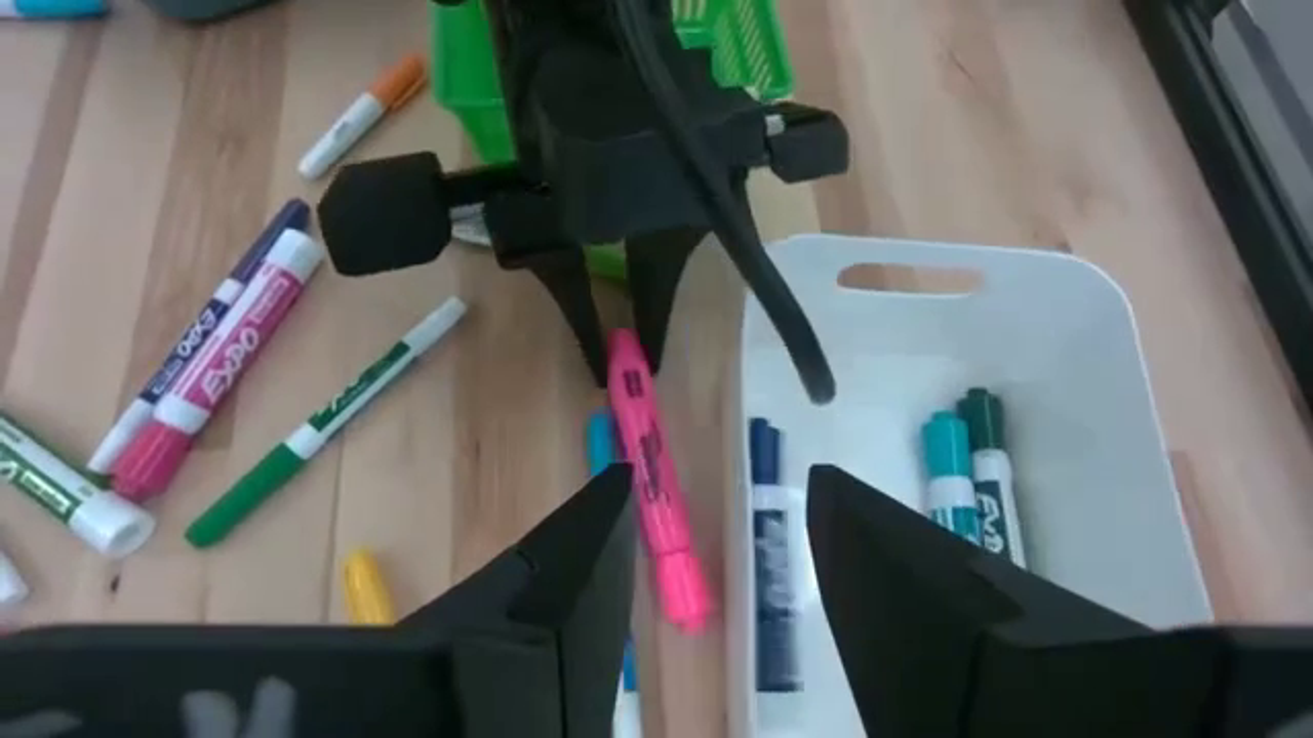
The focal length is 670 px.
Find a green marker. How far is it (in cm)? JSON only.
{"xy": [294, 452], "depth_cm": 25.3}
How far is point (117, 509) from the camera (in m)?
0.233
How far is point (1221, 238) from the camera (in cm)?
34.4
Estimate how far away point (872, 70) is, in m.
0.367
